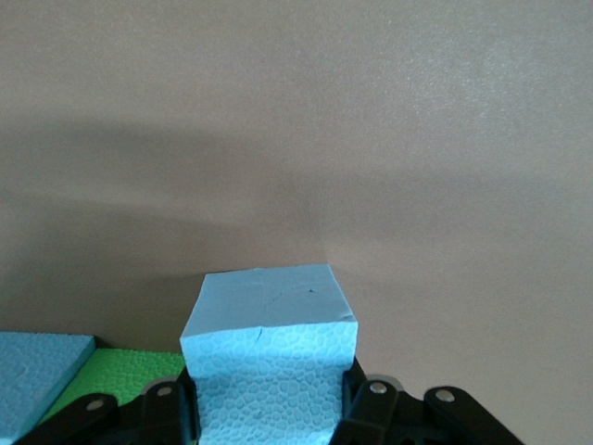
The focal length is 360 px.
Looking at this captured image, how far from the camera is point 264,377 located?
0.397 feet

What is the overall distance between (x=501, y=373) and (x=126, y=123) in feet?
0.765

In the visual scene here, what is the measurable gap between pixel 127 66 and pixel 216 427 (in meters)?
0.143

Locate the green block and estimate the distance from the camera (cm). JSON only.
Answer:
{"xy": [111, 376], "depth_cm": 16.3}

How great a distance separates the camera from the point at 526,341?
0.645 feet

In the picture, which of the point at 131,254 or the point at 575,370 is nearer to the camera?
the point at 131,254

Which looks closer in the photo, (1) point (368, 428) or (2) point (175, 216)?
(1) point (368, 428)

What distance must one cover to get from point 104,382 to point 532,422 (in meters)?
0.239

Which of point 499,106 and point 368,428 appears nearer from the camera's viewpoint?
point 368,428

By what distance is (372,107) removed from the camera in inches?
6.14

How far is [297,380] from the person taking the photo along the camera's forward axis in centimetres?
12.3

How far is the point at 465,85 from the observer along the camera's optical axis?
156 millimetres

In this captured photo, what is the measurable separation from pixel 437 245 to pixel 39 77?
0.626ft

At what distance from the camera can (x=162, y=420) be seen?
0.094m

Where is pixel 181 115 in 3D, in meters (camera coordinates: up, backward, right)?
(0.046, -0.152, -0.050)

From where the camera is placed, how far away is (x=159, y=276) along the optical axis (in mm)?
173

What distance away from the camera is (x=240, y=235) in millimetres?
169

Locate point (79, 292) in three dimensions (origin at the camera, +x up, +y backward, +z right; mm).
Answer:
(-33, -173, -107)

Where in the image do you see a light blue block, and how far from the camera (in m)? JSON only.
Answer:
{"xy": [269, 344], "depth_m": 0.118}
